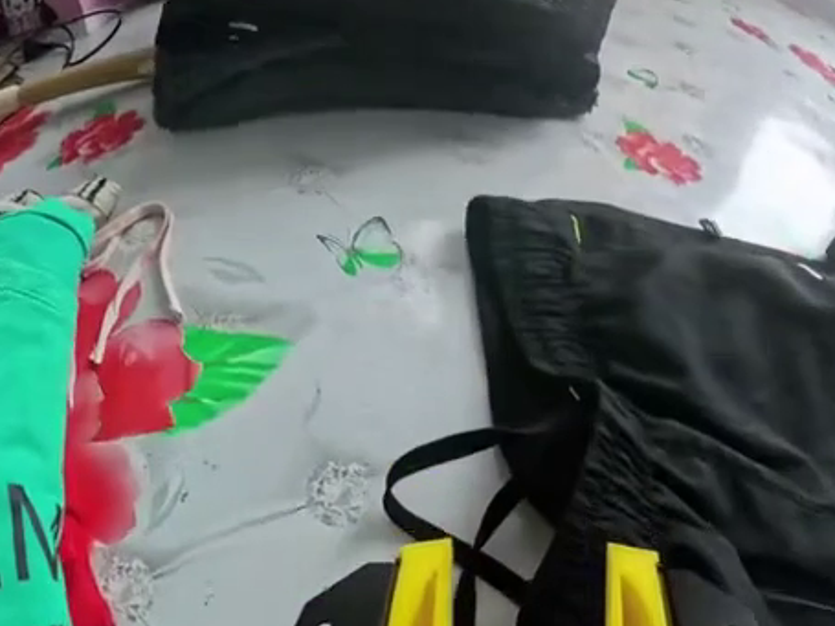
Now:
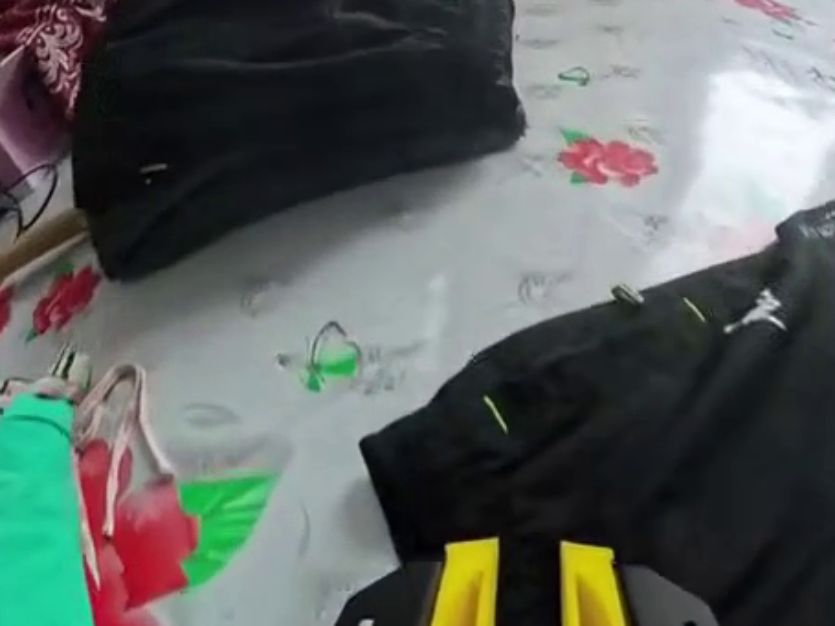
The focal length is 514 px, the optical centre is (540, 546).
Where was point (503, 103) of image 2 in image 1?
[584, 77]
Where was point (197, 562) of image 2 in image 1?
[188, 406]
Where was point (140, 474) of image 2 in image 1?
[145, 310]
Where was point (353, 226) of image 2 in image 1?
[415, 142]
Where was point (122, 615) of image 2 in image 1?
[89, 445]
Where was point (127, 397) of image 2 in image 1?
[148, 236]
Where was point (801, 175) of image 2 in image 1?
[820, 221]
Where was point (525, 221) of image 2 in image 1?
[576, 185]
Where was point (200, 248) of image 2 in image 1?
[257, 121]
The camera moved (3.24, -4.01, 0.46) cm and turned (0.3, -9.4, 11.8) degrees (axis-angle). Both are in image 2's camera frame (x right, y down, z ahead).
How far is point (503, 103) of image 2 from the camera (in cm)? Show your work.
In image 1: (584, 77)
Lens distortion: too large to triangulate
Depth ≈ 27.2 cm
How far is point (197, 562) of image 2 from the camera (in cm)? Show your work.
In image 1: (188, 406)
Lens distortion: too large to triangulate
Depth ≈ 22.4 cm
